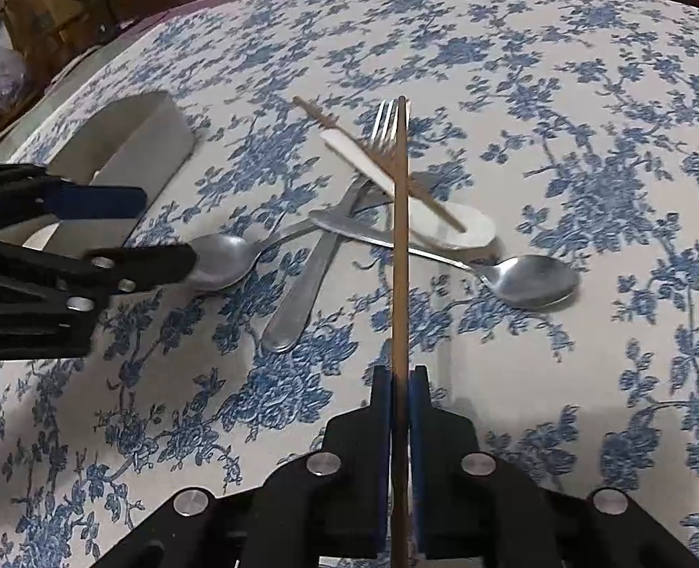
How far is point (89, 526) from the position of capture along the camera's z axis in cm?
16.9

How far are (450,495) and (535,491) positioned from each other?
1.7 centimetres

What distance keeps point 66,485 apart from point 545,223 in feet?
1.008

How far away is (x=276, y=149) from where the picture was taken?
11.82 inches

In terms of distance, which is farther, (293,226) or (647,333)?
(293,226)

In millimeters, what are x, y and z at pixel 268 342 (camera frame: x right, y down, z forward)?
(-40, 29, 206)

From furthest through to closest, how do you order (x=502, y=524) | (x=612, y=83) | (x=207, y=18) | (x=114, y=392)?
(x=207, y=18) → (x=612, y=83) → (x=114, y=392) → (x=502, y=524)

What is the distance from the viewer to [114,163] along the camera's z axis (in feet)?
0.872

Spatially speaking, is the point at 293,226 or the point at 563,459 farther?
the point at 293,226

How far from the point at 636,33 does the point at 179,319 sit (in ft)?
1.589

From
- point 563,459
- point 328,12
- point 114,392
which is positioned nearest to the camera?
point 563,459

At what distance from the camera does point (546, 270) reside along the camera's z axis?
0.168 metres

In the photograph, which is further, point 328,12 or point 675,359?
point 328,12

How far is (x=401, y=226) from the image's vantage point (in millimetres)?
150

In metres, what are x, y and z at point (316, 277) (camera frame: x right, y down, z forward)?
(-0.017, -0.004, 0.221)

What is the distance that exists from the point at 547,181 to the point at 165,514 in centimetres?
23.6

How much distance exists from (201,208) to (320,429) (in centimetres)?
18.3

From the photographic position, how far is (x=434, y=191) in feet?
0.776

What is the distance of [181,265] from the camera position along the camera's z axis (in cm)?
17.9

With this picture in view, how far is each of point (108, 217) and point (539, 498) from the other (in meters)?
0.231

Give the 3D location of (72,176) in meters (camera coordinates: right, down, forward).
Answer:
(-0.270, -0.100, 0.336)

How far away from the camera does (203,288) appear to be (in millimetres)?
237

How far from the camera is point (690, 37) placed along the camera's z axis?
0.291 m
